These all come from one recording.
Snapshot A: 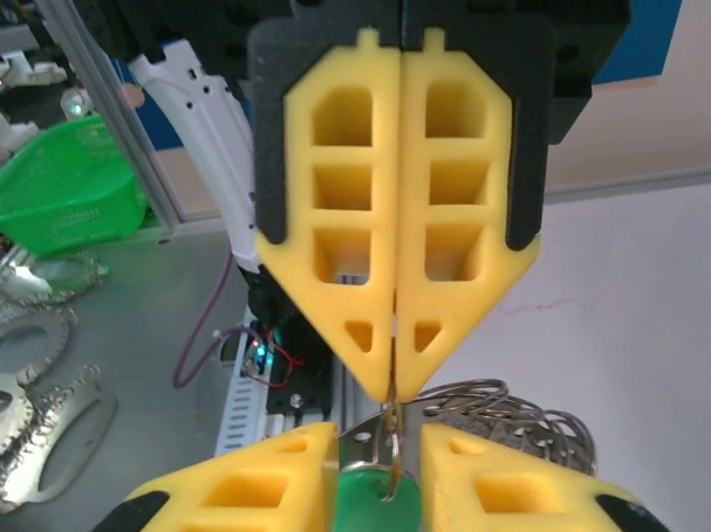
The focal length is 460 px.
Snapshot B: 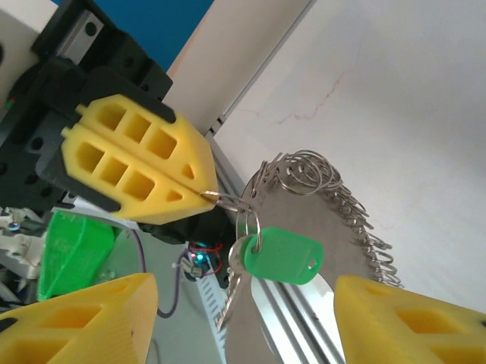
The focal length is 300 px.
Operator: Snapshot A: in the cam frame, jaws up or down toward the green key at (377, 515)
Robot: Down
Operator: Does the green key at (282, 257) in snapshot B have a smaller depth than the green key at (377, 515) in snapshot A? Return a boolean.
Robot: False
